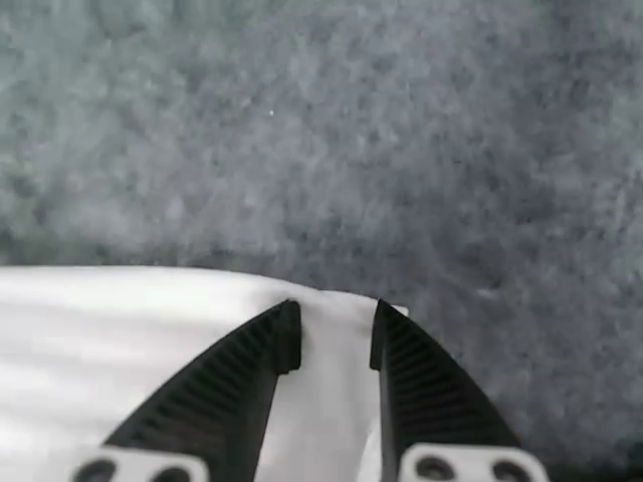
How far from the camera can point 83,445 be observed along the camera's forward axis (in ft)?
0.42

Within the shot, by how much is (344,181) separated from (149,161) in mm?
52

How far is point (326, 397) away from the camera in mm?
127

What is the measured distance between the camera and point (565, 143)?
0.13 metres

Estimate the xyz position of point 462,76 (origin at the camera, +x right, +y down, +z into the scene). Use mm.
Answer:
(36, -45, 124)

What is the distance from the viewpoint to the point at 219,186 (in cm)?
12.2

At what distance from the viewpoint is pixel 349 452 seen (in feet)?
0.42

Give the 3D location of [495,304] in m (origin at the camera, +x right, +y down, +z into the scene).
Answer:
(0.049, 0.019, 0.135)

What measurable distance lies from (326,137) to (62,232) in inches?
2.92

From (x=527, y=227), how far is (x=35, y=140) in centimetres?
13.6

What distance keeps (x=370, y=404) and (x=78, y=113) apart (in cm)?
11.0

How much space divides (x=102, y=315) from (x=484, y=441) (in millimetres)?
100

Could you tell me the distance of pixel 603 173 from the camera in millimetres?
132

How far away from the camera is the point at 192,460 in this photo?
73 millimetres

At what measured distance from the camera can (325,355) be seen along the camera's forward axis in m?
0.13

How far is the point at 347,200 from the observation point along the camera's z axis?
127 mm

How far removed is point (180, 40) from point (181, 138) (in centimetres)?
2.4

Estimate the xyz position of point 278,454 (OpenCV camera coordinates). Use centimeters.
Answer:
(-1.5, 6.0, 12.9)
